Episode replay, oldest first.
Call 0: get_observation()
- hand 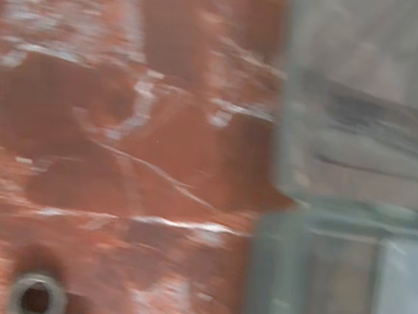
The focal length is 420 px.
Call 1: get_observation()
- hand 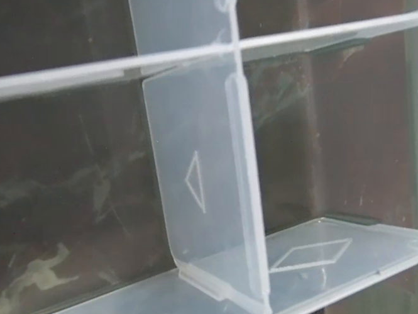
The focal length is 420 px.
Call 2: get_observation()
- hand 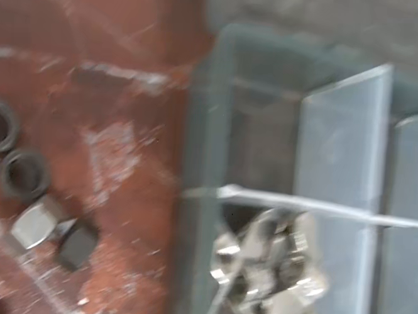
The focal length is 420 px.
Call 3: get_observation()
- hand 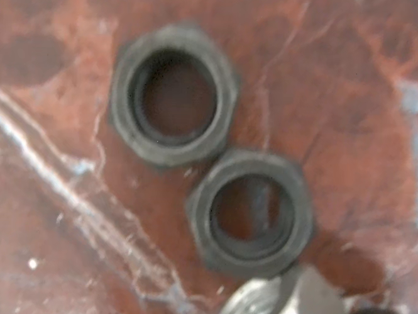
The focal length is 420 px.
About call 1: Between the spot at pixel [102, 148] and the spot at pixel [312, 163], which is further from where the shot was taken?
the spot at pixel [312, 163]
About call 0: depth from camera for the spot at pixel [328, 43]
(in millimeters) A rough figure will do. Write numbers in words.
two hundred fourteen millimetres
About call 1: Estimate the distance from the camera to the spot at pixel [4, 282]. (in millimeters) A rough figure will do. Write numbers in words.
one hundred twenty-three millimetres
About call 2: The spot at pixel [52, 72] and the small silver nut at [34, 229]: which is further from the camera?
the spot at pixel [52, 72]
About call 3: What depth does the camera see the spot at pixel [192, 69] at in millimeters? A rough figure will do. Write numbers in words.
eighty-one millimetres
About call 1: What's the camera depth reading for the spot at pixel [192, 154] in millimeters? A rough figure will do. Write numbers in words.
one hundred twenty-two millimetres
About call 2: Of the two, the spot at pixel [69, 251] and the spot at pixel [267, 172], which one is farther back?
the spot at pixel [267, 172]
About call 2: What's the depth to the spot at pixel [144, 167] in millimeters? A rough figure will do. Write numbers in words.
two hundred eleven millimetres
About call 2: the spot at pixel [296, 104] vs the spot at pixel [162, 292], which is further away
the spot at pixel [296, 104]
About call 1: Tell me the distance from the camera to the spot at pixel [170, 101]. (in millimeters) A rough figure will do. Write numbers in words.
one hundred twenty-eight millimetres
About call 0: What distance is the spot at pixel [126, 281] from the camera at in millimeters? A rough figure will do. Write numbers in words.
one hundred seventy-five millimetres
